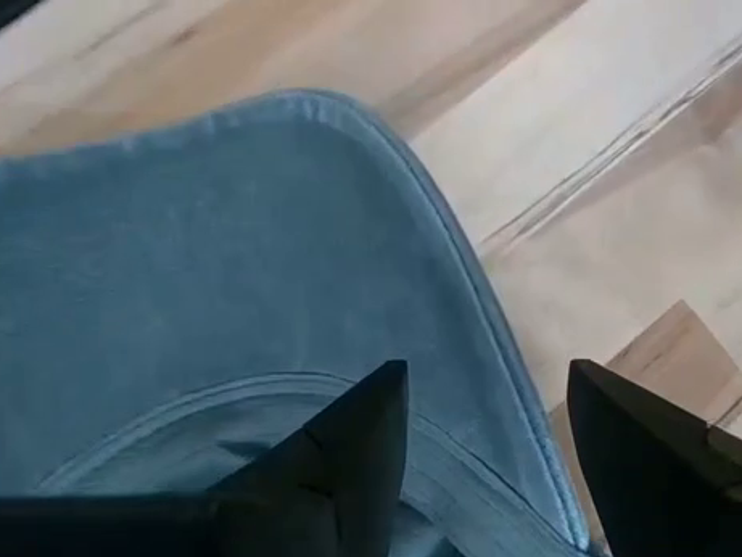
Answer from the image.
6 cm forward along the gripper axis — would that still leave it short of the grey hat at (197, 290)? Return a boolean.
false
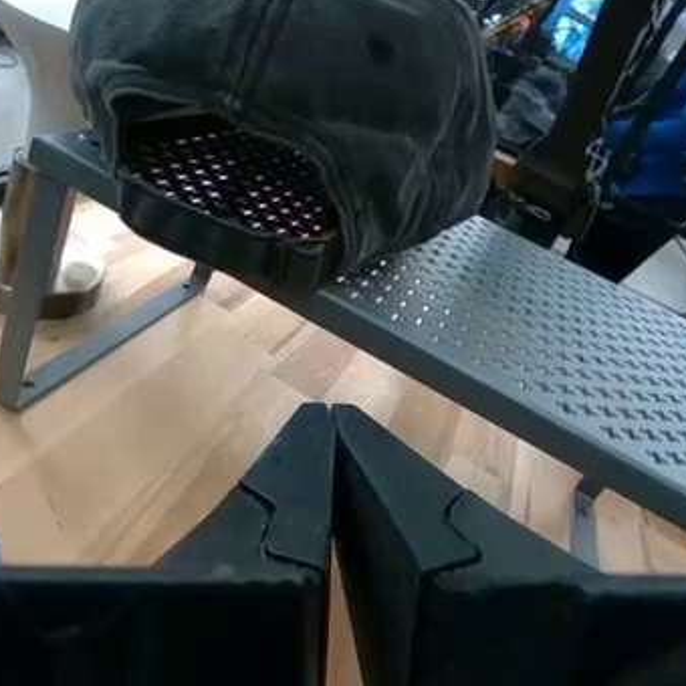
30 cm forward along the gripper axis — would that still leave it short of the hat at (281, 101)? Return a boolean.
false
